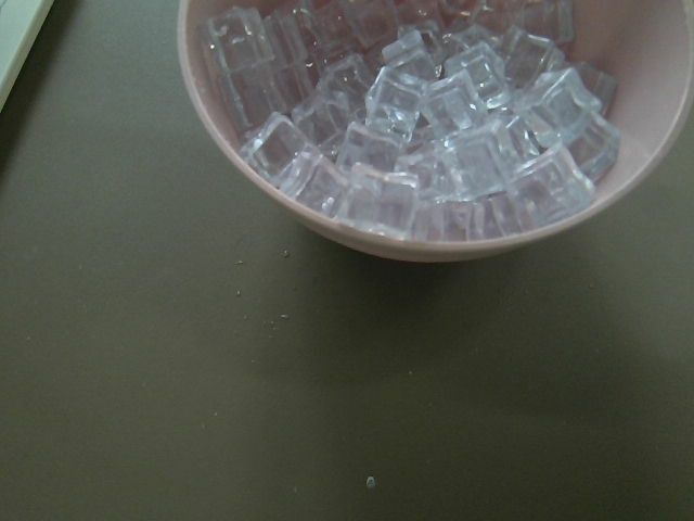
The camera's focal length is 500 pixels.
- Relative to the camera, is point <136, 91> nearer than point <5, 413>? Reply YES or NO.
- NO
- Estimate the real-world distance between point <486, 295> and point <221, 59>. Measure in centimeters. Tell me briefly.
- Straight line: 17.3 cm.
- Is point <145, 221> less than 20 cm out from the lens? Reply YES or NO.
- NO
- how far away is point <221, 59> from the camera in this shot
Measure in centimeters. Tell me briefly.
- About 22.6 cm.
